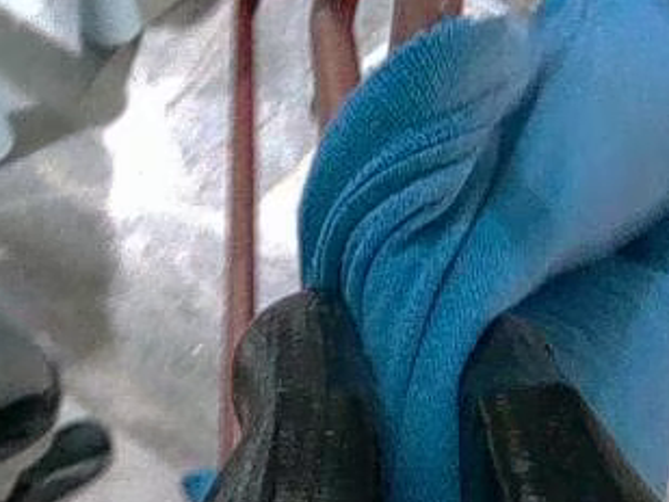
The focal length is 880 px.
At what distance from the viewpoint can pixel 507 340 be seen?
8.0 cm

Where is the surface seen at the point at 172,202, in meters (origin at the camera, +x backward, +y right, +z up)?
(-1.102, -0.201, 0.059)

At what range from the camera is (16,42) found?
1182 mm

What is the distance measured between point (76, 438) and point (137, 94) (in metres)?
0.469

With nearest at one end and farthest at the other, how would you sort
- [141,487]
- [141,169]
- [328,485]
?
[328,485] < [141,487] < [141,169]

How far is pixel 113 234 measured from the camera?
1.071 m

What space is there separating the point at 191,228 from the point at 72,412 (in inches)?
10.53

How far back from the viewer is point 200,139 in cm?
114.9

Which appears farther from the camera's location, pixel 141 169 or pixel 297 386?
pixel 141 169

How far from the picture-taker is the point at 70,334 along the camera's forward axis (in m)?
1.005

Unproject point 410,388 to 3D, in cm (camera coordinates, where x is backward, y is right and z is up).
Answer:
(-7.7, 0.7, -1.2)

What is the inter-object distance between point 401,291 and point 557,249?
2.3cm

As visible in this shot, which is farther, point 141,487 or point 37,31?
point 37,31

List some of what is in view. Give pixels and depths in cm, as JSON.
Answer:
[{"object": "cloth", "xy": [512, 152], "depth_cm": 9.6}]

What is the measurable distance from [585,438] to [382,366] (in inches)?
0.76

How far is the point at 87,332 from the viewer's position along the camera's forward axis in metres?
1.007

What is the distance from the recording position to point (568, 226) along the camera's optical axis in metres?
0.099

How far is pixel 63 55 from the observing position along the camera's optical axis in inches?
46.49
